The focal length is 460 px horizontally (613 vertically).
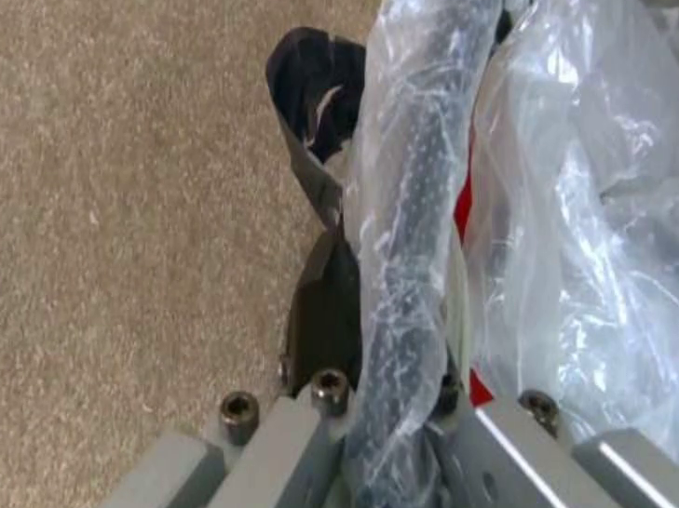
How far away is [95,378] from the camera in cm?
28.7

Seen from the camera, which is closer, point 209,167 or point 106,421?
point 106,421

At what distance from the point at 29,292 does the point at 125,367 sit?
71 mm

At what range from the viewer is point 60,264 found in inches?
11.42

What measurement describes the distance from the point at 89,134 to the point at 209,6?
0.381 ft

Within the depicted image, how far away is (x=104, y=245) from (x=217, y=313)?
8.4cm

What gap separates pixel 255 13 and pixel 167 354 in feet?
0.68

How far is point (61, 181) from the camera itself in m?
0.30

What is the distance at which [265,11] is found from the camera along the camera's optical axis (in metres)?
0.36

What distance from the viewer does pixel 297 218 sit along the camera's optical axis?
0.34m

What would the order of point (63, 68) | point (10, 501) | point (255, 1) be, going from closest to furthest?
point (10, 501), point (63, 68), point (255, 1)

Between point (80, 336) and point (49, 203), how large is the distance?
0.07 m

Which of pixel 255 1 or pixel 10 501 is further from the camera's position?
pixel 255 1

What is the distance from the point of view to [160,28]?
334 mm

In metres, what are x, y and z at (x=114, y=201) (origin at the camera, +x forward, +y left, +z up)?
(0.307, 0.157, 0.028)

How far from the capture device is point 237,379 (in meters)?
0.31

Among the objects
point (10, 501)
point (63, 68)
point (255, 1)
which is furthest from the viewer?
point (255, 1)

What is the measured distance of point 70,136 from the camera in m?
0.30

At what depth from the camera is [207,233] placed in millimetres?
323

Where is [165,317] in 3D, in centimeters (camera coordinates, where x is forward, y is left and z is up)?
(30.6, 12.1, -3.3)

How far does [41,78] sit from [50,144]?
1.44 inches

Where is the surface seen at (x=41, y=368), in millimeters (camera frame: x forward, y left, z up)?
(278, 193, -56)

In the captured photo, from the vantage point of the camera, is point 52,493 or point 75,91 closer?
point 52,493
